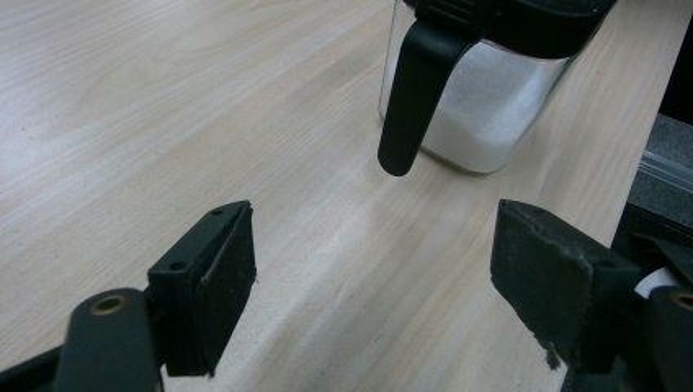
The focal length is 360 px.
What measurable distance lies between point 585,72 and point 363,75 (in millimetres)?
150

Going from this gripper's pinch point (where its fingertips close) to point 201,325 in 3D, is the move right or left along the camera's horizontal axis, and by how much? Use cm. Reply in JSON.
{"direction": "left", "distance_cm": 3.7}

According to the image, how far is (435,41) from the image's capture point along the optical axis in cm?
11.1

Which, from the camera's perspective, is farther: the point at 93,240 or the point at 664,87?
the point at 664,87

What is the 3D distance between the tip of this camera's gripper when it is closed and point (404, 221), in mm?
48

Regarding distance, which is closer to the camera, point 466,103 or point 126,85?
point 466,103

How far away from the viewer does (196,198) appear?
15.8 cm

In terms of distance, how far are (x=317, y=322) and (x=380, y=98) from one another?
0.390 feet

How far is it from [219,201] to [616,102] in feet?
0.786

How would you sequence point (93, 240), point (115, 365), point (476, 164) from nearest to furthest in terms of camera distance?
1. point (115, 365)
2. point (93, 240)
3. point (476, 164)

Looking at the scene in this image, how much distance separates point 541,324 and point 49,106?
23.9cm

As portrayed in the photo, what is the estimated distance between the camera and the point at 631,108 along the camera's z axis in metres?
0.215

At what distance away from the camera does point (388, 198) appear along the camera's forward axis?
0.165 metres

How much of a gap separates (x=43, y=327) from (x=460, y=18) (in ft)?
0.572

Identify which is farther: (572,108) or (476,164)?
(572,108)

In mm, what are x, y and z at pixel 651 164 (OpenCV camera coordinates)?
(889, -94, 1027)

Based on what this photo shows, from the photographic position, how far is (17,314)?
0.412 ft

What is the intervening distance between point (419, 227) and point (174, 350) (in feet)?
0.366

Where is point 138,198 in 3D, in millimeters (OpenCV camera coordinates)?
(-93, 1, 157)

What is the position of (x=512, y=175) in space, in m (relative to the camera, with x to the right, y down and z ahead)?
(0.083, -0.010, 0.178)

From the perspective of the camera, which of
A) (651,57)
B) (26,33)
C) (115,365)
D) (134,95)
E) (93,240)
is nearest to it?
(115,365)

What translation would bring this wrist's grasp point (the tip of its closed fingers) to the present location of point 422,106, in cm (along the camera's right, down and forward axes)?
(1.6, -3.8, 0.9)

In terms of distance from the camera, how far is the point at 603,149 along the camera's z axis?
193 mm

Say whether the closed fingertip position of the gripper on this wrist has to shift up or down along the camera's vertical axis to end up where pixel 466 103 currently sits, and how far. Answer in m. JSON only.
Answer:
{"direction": "up", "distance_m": 0.046}

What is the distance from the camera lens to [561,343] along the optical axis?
0.239 ft

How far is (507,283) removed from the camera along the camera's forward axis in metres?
0.091

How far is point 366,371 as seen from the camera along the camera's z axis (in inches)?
4.80
